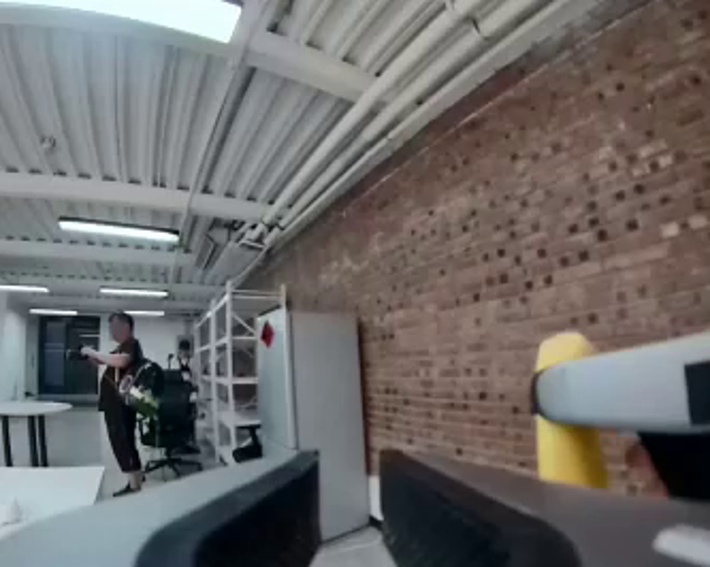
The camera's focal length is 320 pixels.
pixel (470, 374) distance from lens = 1.40 metres
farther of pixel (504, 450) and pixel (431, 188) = pixel (431, 188)
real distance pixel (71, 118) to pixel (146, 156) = 0.63 metres
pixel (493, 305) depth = 1.33 metres
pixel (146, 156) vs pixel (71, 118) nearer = pixel (71, 118)
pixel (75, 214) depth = 2.68 metres
